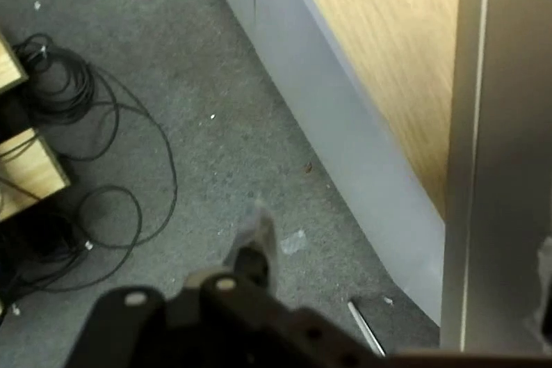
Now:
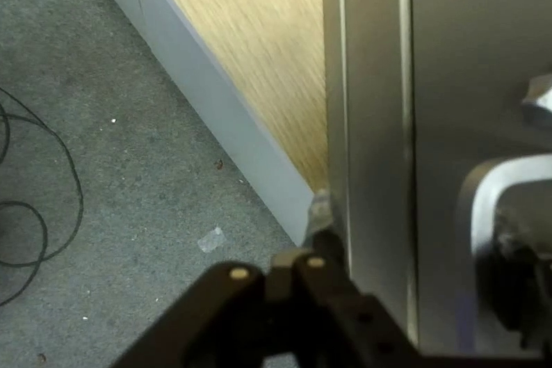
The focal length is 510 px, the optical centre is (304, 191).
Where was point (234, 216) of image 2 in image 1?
[318, 221]
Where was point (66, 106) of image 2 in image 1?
[171, 99]
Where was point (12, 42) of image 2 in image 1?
[129, 37]
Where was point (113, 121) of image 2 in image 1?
[212, 117]
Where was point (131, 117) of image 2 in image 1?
[229, 114]
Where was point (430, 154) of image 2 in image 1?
out of view
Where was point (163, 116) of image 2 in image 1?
[259, 116]
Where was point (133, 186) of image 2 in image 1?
[225, 181]
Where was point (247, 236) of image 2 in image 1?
[329, 242]
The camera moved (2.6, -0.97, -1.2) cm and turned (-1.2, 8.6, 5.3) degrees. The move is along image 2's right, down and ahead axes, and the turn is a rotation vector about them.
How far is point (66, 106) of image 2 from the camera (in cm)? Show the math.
In image 1: (171, 99)
Lens distortion: small
Corrected for the turn = (171, 99) rotated by (1.2, -8.6, -5.3) degrees = (75, 100)
Parallax in x = 75 - 66 = 9 px, too small to triangulate
Depth by eye ≈ 115.8 cm
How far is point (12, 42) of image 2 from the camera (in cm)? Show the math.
In image 1: (129, 37)
Lens distortion: small
Corrected for the turn = (129, 37) rotated by (1.2, -8.6, -5.3) degrees = (21, 36)
Parallax in x = 21 - 12 = 9 px, too small to triangulate
Depth by eye ≈ 111.8 cm
